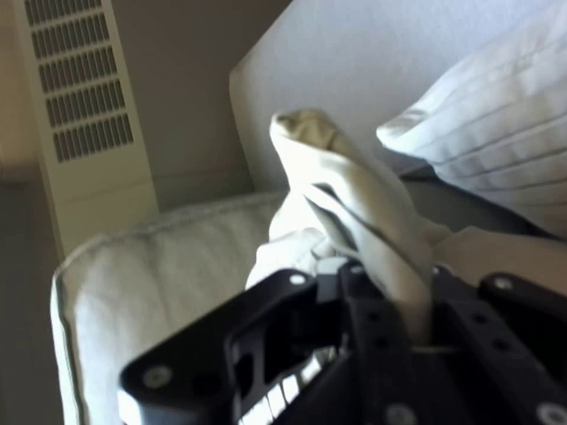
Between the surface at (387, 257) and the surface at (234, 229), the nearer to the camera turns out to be the surface at (387, 257).
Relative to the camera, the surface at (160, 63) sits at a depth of 694 mm.
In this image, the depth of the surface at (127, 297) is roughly 375 mm.
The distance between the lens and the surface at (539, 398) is 72 mm.
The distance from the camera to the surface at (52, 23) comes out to 700 mm.
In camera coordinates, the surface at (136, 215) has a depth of 664 mm.
